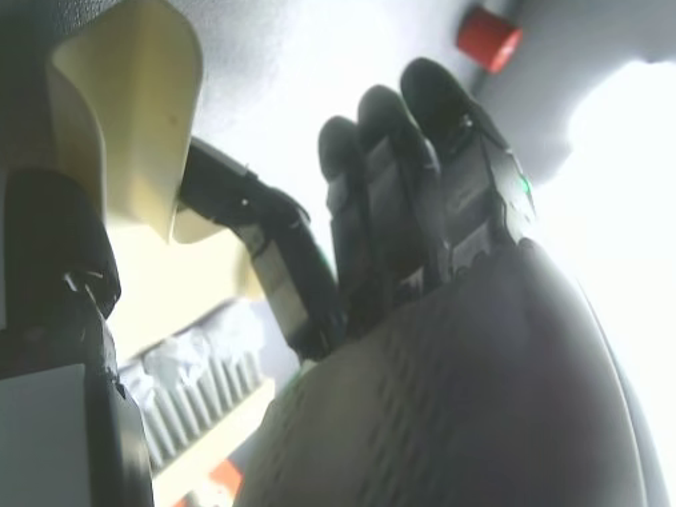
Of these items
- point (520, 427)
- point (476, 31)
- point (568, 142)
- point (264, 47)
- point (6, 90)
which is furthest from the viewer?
point (568, 142)

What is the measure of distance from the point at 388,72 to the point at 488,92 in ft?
0.525

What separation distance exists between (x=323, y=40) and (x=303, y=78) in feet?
0.056

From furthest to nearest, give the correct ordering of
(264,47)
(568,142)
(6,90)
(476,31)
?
1. (568,142)
2. (476,31)
3. (264,47)
4. (6,90)

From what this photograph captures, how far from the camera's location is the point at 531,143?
35.4 centimetres

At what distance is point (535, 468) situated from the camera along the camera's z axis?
0.053 metres

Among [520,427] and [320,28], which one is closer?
[520,427]

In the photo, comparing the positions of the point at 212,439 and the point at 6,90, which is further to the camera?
the point at 212,439

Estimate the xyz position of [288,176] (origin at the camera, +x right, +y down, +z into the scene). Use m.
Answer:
(-0.026, -0.040, 0.229)

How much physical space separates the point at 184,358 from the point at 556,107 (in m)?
0.315

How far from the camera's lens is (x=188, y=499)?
304 millimetres

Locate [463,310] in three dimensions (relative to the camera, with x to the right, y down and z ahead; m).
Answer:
(0.020, 0.009, 0.068)

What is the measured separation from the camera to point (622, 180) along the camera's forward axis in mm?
324

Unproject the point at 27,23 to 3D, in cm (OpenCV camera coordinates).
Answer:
(-7.0, -5.2, 9.8)

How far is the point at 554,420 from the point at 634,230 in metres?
0.359

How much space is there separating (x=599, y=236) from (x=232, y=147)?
1.067ft

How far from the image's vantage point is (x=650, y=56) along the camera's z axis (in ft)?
0.877

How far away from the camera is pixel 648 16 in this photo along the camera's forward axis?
25.8 cm

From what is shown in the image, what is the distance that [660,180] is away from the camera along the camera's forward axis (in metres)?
0.305

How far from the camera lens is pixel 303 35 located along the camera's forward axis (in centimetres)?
16.8

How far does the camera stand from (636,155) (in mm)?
305

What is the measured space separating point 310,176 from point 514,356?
198 mm

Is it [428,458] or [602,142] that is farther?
[602,142]
